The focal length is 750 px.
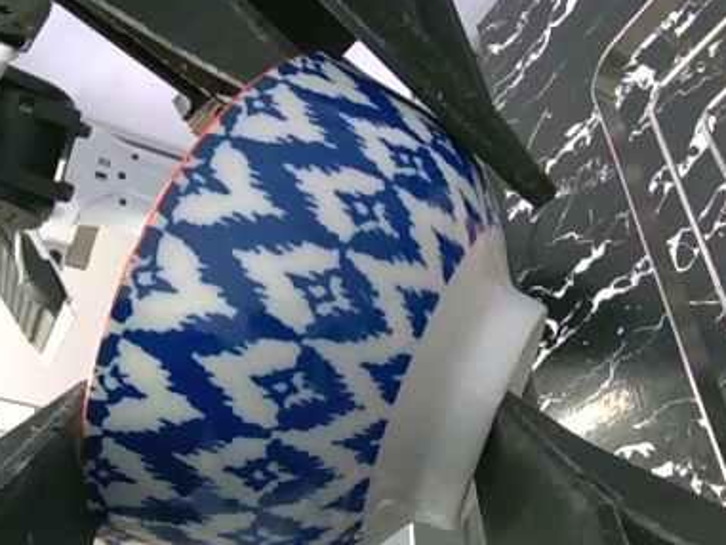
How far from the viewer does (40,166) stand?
488mm

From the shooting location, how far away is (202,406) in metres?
0.113

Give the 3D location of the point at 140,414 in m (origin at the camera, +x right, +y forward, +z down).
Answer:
(-0.035, 0.114, 0.022)

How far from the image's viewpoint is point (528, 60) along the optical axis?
0.670 m

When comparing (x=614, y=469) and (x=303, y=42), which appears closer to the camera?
(x=614, y=469)

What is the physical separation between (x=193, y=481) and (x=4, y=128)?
0.432m

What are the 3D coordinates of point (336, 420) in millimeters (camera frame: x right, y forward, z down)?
(-4, 115, 23)

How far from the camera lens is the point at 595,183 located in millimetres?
541

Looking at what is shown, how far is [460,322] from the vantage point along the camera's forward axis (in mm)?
127

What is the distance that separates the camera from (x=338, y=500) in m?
0.120

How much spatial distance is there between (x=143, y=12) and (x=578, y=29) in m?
0.533

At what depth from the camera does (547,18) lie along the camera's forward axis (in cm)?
66.0

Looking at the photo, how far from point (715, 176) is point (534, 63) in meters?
0.250

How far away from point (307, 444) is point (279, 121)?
0.173 feet

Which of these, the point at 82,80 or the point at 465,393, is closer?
the point at 465,393

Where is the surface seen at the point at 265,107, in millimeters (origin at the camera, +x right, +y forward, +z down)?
(-16, 125, -28)

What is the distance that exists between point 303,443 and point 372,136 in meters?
0.053

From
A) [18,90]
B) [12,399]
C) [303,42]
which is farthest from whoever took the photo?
[12,399]

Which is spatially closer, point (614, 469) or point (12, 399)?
point (614, 469)

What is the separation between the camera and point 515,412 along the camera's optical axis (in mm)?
126

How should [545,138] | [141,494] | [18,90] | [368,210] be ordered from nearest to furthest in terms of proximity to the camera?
[141,494]
[368,210]
[18,90]
[545,138]

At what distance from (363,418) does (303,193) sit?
3.6 centimetres

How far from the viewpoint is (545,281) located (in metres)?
0.561
